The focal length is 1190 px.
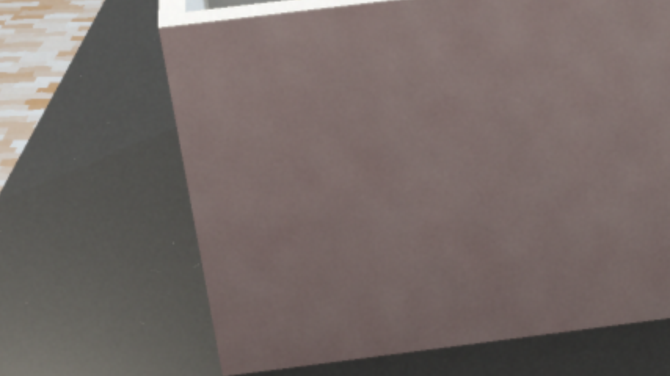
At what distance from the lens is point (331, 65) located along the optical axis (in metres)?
0.57

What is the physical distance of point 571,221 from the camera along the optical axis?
64.3 cm

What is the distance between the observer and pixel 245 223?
62.1 centimetres

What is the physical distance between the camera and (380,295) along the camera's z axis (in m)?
0.66

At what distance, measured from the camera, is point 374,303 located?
0.66 metres

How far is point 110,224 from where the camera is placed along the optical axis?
81.2 cm
